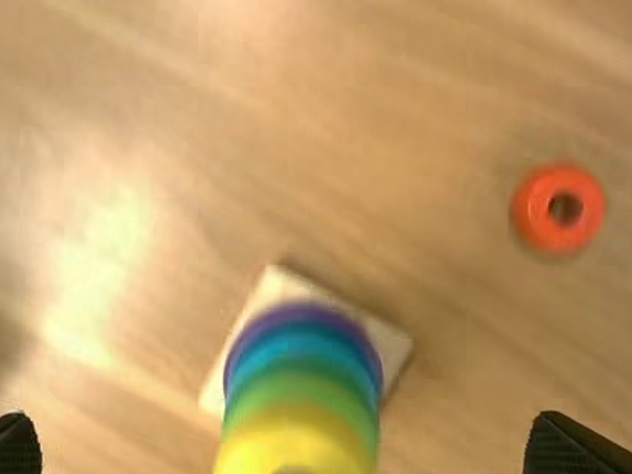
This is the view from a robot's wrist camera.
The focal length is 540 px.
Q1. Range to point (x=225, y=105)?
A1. 28.9 cm

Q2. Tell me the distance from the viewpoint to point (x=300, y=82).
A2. 28.9 cm

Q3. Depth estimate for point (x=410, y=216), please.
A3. 29.4 cm

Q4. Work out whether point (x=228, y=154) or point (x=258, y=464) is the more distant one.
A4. point (x=228, y=154)

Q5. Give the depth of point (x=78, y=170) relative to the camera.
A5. 29.0 cm

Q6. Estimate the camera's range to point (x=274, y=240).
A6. 29.3 cm

